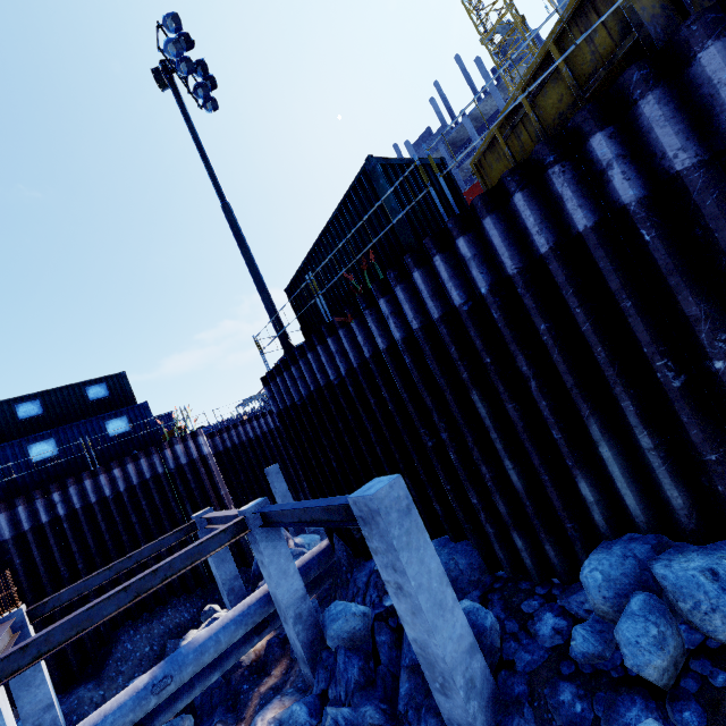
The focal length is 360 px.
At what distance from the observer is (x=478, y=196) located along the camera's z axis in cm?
527

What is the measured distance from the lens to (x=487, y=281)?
5535 millimetres

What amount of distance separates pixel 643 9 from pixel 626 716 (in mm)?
8048

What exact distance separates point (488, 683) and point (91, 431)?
19.1 metres

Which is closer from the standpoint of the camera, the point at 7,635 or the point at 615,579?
the point at 615,579

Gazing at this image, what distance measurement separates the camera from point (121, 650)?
13.0 meters

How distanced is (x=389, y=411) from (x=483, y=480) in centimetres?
236

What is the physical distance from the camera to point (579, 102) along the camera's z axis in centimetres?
528

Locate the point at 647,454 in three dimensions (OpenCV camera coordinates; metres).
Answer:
(3.60, 1.16, 4.60)

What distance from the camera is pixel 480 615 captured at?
5.58 meters

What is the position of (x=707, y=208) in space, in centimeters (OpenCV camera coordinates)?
(349, -157, 368)

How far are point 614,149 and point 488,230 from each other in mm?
1639

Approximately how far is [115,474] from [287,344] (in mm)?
10211

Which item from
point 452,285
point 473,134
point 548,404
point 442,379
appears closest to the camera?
point 548,404

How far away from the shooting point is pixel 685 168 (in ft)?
12.2

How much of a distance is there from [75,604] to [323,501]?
13461 millimetres

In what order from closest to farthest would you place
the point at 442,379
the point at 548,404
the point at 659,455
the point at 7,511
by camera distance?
the point at 659,455, the point at 548,404, the point at 442,379, the point at 7,511

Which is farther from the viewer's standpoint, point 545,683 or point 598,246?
point 545,683

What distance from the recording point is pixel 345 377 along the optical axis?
8.52m

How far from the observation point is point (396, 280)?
6.73m

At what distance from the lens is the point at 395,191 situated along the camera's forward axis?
7.87 metres

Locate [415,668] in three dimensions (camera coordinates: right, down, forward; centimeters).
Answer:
(89, 516, 613)
